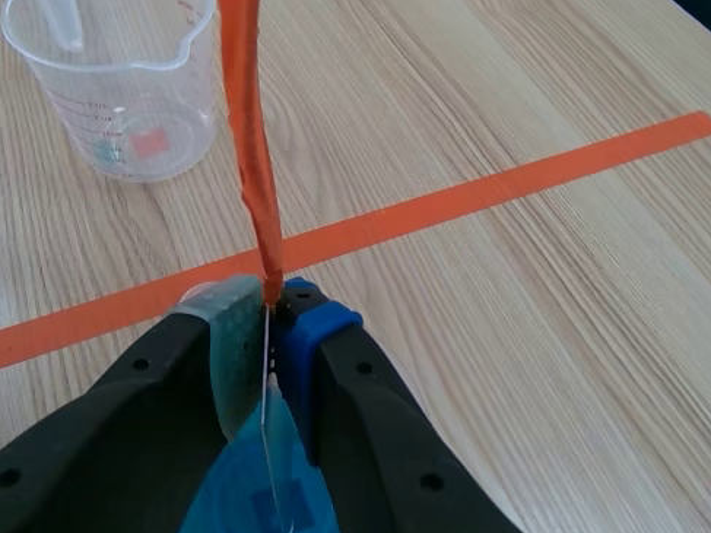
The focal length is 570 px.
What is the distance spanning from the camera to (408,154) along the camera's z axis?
0.333 meters

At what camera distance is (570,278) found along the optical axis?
0.963 ft

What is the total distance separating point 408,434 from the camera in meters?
0.072

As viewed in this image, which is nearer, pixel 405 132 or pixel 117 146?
pixel 117 146

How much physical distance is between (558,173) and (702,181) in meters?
0.084

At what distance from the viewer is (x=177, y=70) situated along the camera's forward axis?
0.239 metres

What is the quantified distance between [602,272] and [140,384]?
0.878 ft

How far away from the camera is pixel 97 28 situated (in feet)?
0.988

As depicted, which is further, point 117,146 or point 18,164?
point 18,164

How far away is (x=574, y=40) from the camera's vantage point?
400 millimetres

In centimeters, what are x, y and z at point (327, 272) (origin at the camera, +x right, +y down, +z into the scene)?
(-1.4, 0.3, 28.5)

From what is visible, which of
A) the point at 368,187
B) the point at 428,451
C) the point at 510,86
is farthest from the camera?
the point at 510,86

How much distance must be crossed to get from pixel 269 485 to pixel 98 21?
252 mm

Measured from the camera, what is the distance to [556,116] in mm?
358

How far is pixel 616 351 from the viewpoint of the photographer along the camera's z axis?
10.73 inches

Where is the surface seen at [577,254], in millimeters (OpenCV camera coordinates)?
(115, -6, 302)

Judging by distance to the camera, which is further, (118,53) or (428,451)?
(118,53)

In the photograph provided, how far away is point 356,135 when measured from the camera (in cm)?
33.8

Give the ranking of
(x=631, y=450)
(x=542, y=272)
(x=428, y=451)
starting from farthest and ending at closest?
(x=542, y=272) → (x=631, y=450) → (x=428, y=451)

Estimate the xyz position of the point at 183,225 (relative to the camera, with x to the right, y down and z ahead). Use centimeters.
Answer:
(-9.0, -2.1, 29.4)

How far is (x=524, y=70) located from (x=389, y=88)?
0.092 meters

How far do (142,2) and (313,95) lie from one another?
0.356ft
